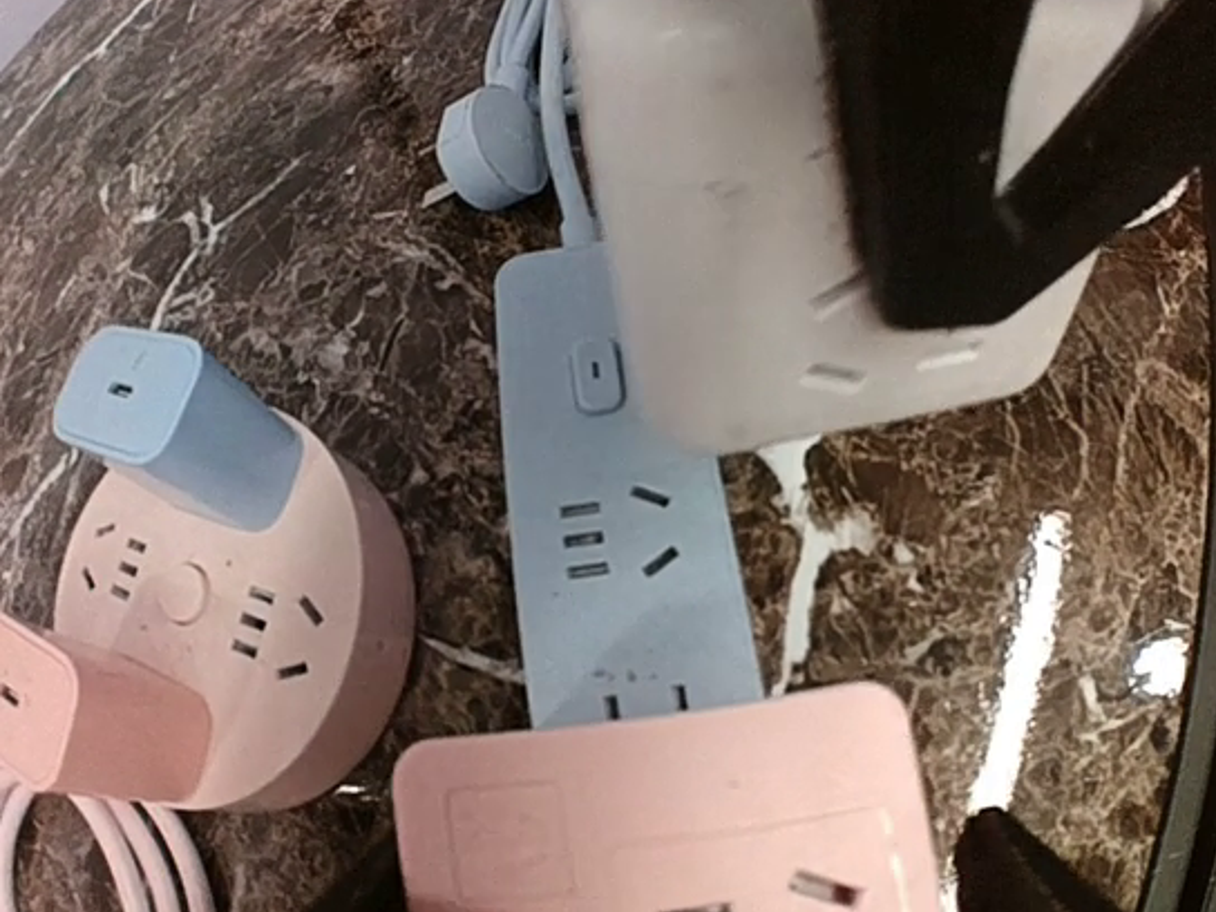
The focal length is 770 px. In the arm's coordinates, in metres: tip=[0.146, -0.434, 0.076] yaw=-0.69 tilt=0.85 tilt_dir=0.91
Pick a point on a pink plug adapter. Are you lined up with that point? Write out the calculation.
Pink plug adapter: at (732, 846)
Where the gripper would land if lowered straight down: (714, 858)
Gap right in the image ≈ 0.002 m
Gap up in the image ≈ 0.003 m
Image right, in the arm's axes = (cos(yaw), sin(yaw)) = (cos(-0.69), sin(-0.69)) = (0.771, -0.637)
Image up, in the arm's axes = (-sin(yaw), cos(yaw)) = (0.637, 0.771)
Move = gap right × image right + gap up × image up = 0.002 × (0.771, -0.637) + 0.003 × (0.637, 0.771) = (0.003, 0.001) m
Goal = tip + move = (0.146, -0.434) + (0.003, 0.001) = (0.149, -0.433) m
Length of the move = √(0.003² + 0.001²) = 0.003 m
Lined up (within 0.02 m)? 0.003 < 0.02, so yes
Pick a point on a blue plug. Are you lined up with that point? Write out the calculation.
Blue plug: at (150, 405)
Where the gripper would land if lowered straight down: (714, 858)
Gap right in the image ≈ -0.106 m
Gap up in the image ≈ 0.070 m
Image right, in the arm's axes = (cos(yaw), sin(yaw)) = (cos(-0.69), sin(-0.69)) = (0.771, -0.637)
Image up, in the arm's axes = (-sin(yaw), cos(yaw)) = (0.637, 0.771)
Move = gap right × image right + gap up × image up = -0.106 × (0.771, -0.637) + 0.070 × (0.637, 0.771) = (-0.037, 0.121) m
Goal = tip + move = (0.146, -0.434) + (-0.037, 0.121) = (0.109, -0.313) m
Length of the move = √((-0.037)² + 0.121²) = 0.127 m
Lined up (within 0.02 m)? 0.127 ≥ 0.02, so no
